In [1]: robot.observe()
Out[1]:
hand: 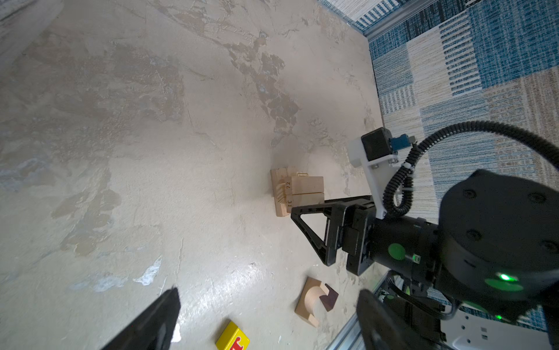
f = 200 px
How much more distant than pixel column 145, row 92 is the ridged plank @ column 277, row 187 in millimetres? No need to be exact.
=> 90
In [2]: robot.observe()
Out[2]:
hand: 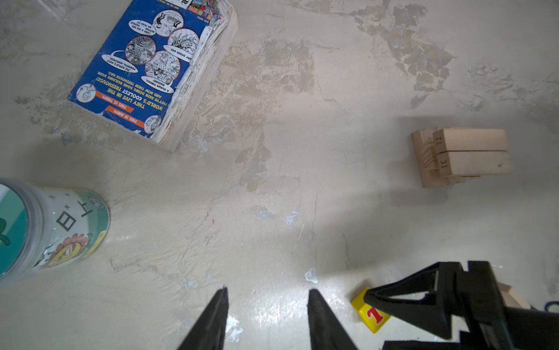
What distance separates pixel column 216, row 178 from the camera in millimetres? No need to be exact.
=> 252
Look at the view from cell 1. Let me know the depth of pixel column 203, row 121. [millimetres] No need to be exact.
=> 269
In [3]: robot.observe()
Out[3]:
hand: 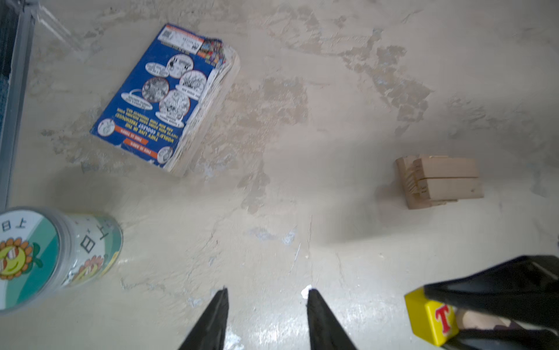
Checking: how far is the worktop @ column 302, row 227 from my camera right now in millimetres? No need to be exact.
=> 278
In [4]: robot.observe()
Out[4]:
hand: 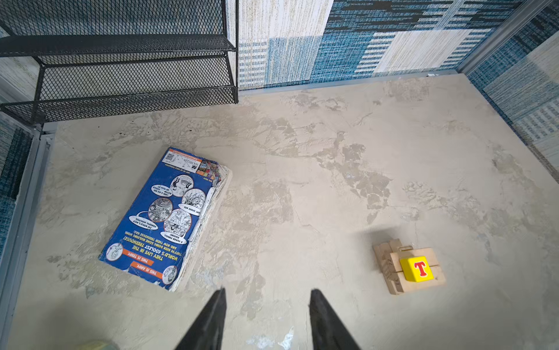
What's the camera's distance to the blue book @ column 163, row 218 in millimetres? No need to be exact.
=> 312
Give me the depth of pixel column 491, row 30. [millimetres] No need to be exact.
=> 568
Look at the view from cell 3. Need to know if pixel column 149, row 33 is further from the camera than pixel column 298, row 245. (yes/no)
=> Yes
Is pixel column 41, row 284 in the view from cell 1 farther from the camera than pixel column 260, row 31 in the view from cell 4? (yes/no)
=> No
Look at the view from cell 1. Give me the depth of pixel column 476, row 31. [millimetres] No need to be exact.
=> 536
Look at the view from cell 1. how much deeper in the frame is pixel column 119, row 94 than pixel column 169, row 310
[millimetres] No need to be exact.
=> 129
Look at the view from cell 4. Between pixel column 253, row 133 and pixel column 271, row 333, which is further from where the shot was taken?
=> pixel column 253, row 133
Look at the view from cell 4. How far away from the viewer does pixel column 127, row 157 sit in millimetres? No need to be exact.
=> 381
